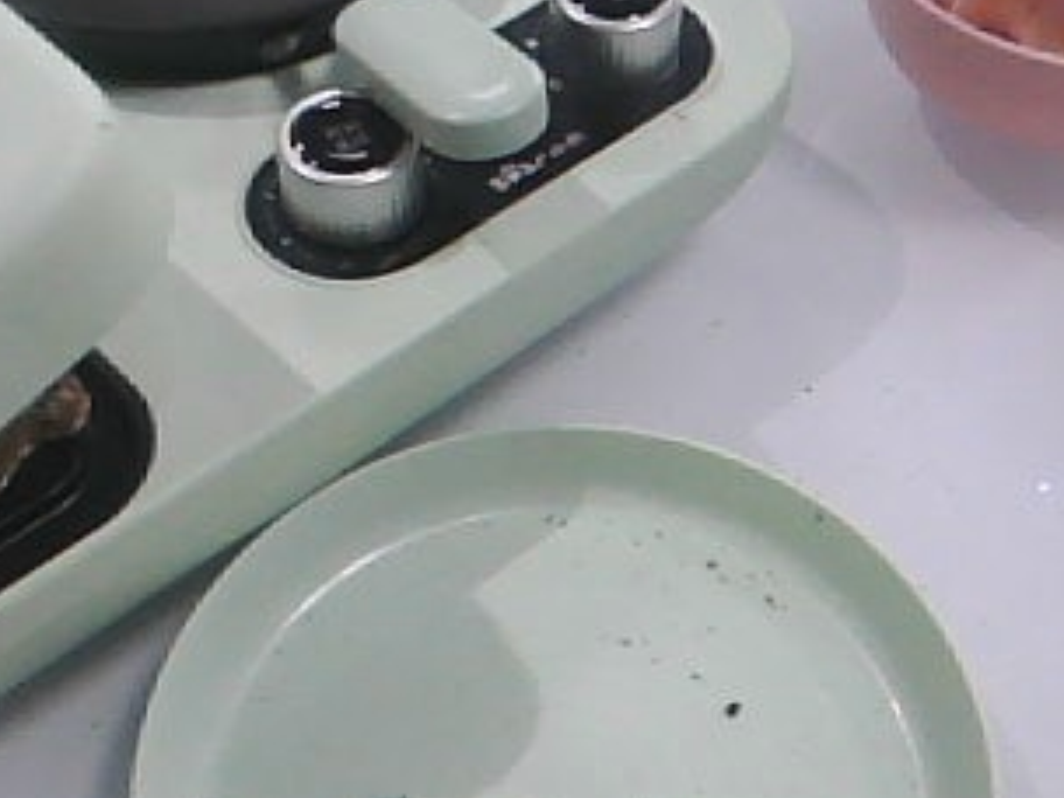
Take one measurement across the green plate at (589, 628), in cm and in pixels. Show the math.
Physical size ≈ 18.1 cm
Edge pixels: (150, 714), (983, 734)
Size in pixels = sqrt((983 - 150)^2 + (734 - 714)^2) = 833 px
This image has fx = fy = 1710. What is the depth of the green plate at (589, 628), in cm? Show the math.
Distance from the camera = focal length * physical size / size in pixels = 1710 * 18.1 / 833 = 37.2 cm
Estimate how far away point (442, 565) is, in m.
0.413
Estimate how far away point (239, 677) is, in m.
0.389
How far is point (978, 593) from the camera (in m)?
0.421
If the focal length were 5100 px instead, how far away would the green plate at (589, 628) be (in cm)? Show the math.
Distance from the camera = focal length * physical size / size in pixels = 5100 * 18.1 / 833 = 110.8 cm
